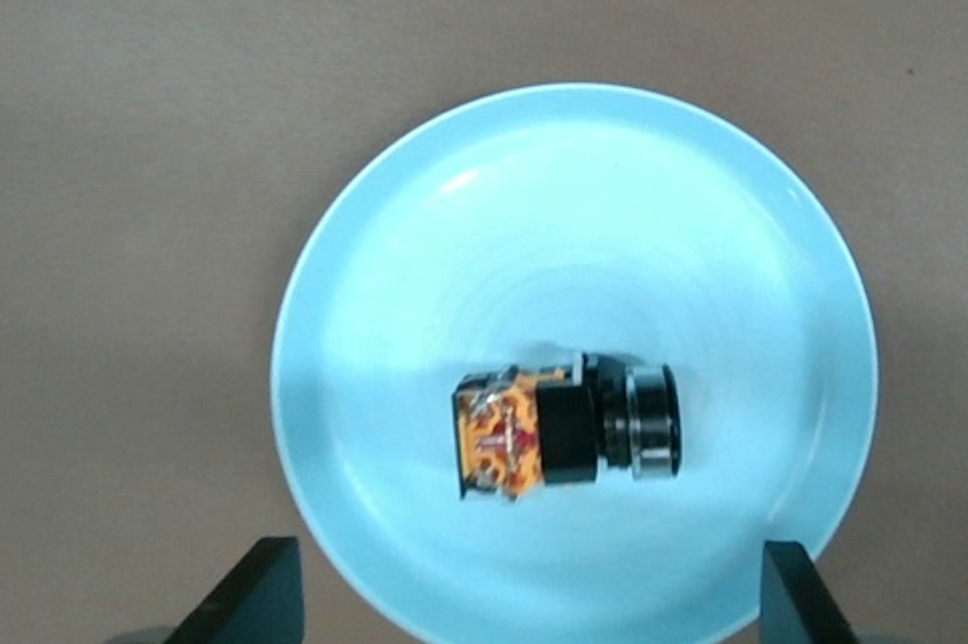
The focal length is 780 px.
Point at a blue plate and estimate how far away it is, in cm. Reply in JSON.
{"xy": [540, 226], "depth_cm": 24.9}
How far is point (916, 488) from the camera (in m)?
0.270
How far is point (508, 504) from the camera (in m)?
0.258
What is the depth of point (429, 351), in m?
0.252
